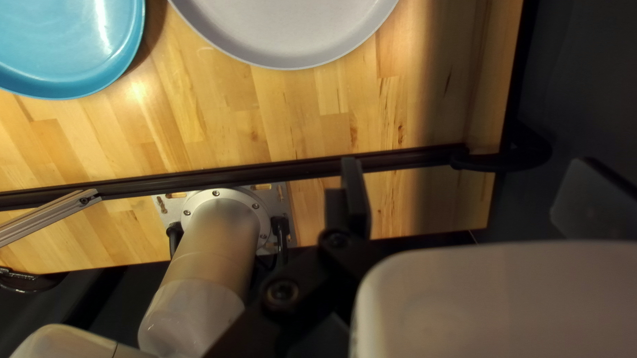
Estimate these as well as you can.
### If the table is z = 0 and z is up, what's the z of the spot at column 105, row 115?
0.0 cm.

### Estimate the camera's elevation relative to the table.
40.4 cm.

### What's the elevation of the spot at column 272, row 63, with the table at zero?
1.9 cm.

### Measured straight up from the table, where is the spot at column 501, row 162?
4.8 cm.

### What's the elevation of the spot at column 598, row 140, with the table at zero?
3.8 cm.

